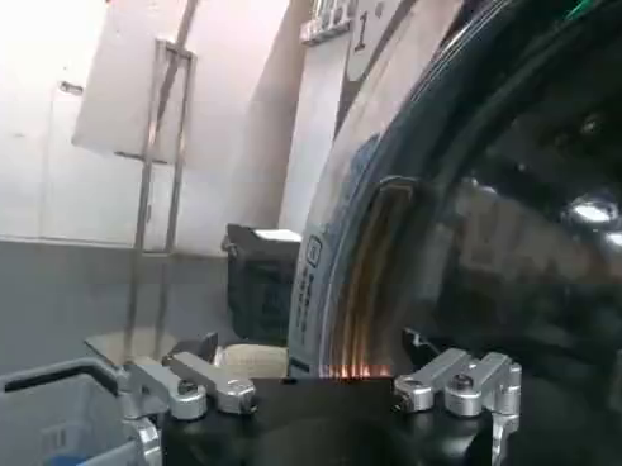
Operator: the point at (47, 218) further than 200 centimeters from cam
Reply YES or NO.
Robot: YES
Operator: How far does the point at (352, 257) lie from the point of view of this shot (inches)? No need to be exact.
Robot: ~12 inches
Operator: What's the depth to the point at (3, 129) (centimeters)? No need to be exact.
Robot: ~281 centimeters
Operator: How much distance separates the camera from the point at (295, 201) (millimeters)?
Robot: ~2041 millimeters
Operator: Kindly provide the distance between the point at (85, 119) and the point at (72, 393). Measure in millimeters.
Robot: ~811 millimeters
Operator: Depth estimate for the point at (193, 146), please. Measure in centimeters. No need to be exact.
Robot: ~149 centimeters
